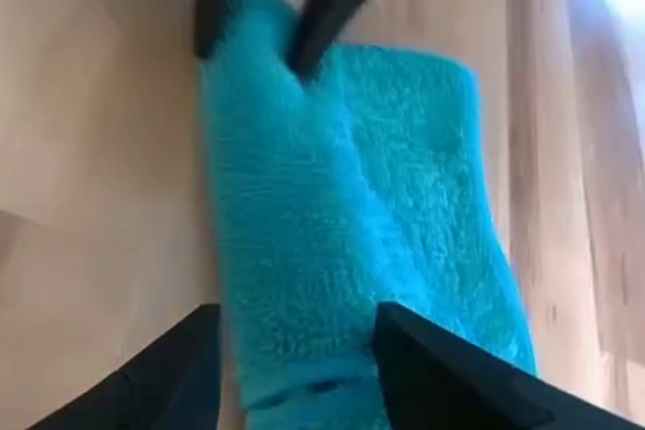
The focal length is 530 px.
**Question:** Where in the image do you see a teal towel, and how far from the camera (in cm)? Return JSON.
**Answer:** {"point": [358, 250], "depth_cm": 12.9}

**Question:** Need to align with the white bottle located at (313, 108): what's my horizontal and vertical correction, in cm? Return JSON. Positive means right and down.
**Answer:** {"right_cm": null, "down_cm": null}

